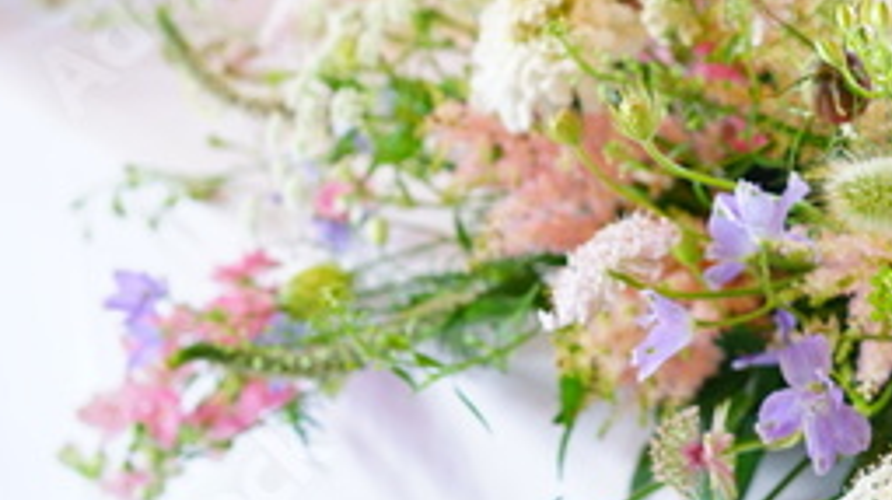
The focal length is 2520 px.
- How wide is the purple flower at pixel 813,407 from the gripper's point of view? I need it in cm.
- About 3.4 cm across.
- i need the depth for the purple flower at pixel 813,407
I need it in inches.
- I'd say 36.1 in.
